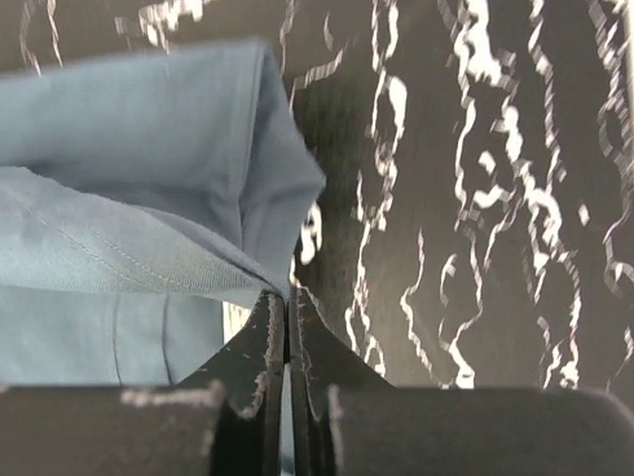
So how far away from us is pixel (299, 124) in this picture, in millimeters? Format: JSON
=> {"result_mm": 286}
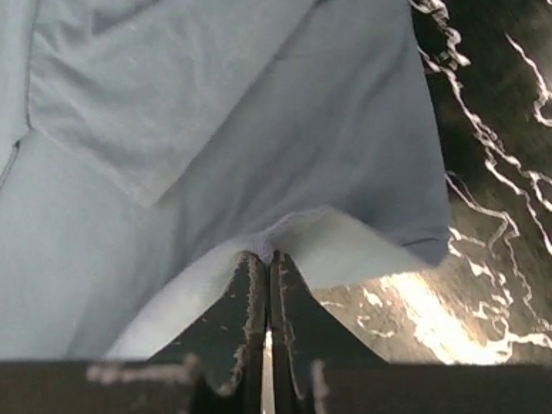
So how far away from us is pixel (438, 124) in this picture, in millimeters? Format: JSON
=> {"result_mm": 289}
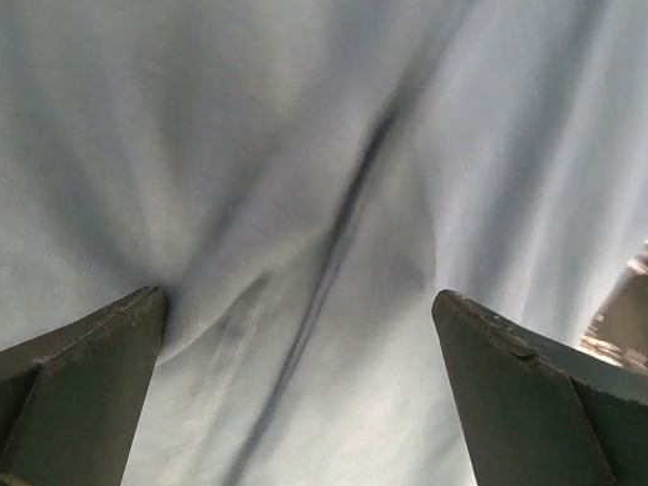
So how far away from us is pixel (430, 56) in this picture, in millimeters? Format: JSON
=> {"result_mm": 136}
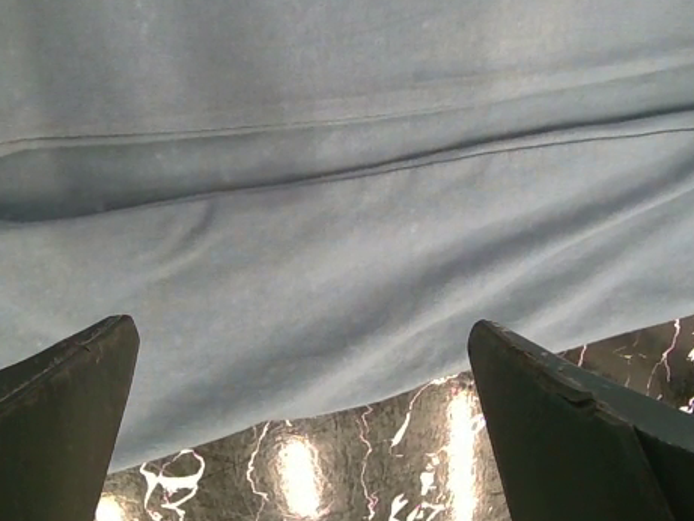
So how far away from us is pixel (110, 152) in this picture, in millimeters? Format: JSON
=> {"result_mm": 191}
